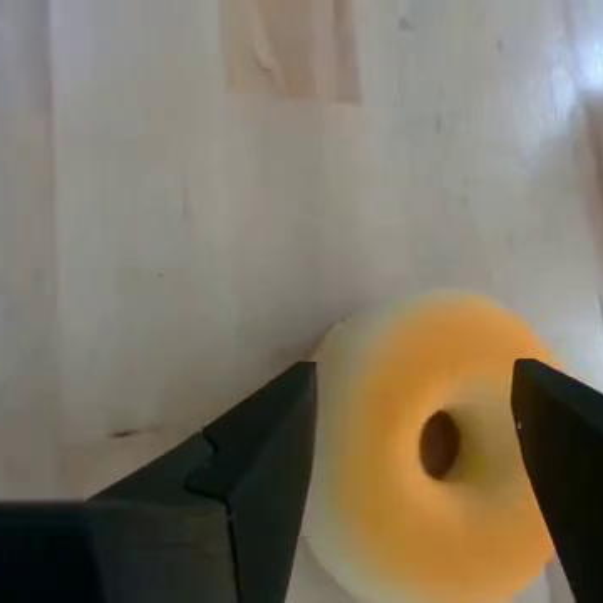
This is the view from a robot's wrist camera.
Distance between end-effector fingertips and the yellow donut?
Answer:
1.5 in
